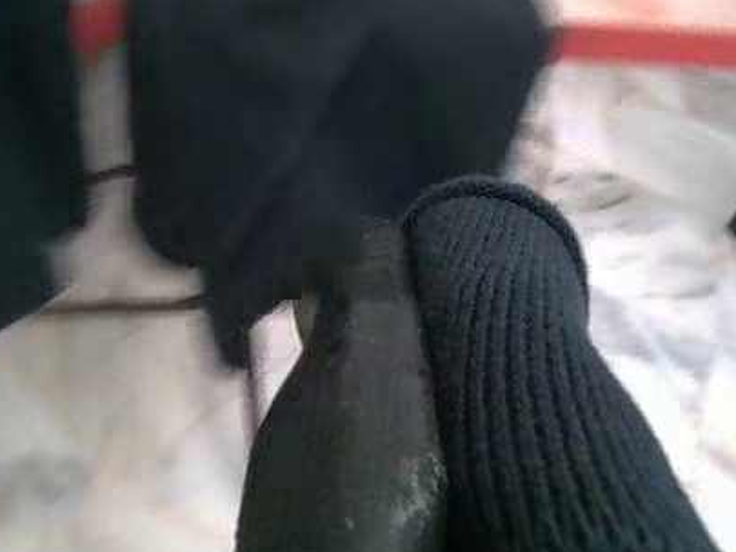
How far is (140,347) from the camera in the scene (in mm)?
927

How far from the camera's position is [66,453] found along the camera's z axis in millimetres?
835

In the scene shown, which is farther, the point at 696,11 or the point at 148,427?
the point at 148,427

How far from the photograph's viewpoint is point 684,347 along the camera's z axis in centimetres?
110.2

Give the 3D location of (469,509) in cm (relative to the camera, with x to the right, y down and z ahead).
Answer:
(1.1, 2.4, 7.8)

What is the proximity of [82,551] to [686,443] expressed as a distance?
2.491 feet

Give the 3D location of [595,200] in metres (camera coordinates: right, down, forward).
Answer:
(0.402, -0.134, 1.295)

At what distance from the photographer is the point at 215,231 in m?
0.25

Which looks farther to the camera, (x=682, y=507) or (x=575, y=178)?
(x=575, y=178)

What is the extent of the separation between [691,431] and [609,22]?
866 mm

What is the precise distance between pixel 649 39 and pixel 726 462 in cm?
86.3

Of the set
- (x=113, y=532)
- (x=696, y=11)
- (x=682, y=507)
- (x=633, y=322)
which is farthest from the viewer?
(x=633, y=322)

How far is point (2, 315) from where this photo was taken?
214 mm

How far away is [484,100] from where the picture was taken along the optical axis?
0.25 metres

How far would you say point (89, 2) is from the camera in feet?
0.74

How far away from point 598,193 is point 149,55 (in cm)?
119.3

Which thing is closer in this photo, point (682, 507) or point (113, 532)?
point (682, 507)

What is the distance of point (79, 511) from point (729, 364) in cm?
90.8

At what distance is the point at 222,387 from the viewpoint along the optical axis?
3.001ft

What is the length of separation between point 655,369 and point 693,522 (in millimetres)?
1057

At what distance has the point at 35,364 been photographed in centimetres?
88.9

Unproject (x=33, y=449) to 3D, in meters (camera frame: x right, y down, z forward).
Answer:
(-0.378, 0.196, 0.830)

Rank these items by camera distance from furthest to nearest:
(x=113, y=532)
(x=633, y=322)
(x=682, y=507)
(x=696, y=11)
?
(x=633, y=322)
(x=113, y=532)
(x=696, y=11)
(x=682, y=507)
